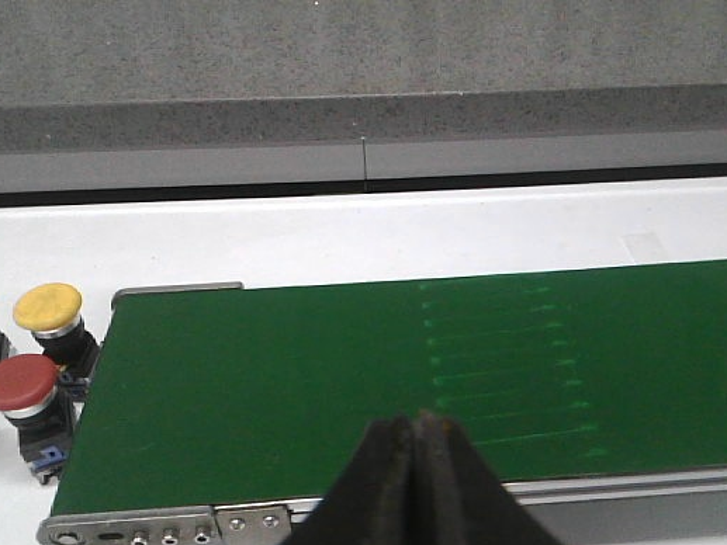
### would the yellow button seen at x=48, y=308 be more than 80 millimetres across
no

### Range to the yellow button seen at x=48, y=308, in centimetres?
40.9 centimetres from the camera.

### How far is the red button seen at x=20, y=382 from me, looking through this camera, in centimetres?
It's roughly 36.8 centimetres from the lens.

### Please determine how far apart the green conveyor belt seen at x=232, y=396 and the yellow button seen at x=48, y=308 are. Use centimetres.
13.3 centimetres or so.

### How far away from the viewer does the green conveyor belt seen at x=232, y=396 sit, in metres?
The green conveyor belt seen at x=232, y=396 sits about 0.370 metres away.

